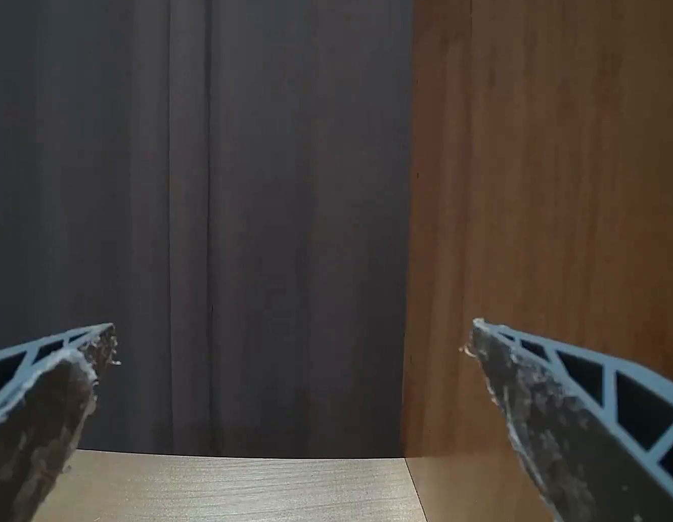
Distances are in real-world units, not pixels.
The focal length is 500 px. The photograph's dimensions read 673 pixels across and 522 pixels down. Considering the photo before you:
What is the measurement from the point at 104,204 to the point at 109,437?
1.547ft

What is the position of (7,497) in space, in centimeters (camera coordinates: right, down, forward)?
(-4.9, 3.7, 6.7)

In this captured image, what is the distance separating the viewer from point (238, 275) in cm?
94.4

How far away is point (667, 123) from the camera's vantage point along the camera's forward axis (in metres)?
0.127

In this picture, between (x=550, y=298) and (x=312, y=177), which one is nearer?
(x=550, y=298)

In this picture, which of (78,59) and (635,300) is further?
(78,59)

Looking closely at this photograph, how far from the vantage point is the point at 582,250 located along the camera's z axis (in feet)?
0.569

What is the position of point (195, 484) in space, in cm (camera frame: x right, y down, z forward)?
(-10.8, 17.7, 38.5)

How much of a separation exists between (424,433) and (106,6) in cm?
89.9

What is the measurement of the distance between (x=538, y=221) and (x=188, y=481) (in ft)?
1.094

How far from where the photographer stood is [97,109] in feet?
2.807

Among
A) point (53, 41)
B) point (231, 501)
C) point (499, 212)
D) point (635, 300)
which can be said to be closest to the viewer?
point (635, 300)

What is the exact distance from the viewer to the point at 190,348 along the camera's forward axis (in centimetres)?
95.1

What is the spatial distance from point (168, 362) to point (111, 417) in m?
0.167

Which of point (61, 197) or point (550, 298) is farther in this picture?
point (61, 197)

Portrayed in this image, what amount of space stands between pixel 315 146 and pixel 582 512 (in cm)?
88.6

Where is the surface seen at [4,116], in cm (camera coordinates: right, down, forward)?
(-63.4, -26.7, 83.8)

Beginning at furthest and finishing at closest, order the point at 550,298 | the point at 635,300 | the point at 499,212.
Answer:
the point at 499,212 > the point at 550,298 > the point at 635,300

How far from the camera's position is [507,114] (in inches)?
8.85

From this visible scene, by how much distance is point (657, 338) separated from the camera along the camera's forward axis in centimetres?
13.7

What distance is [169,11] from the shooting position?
83.2 centimetres

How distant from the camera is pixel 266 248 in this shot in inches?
37.04

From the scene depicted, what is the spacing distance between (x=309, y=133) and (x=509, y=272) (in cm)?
73.9
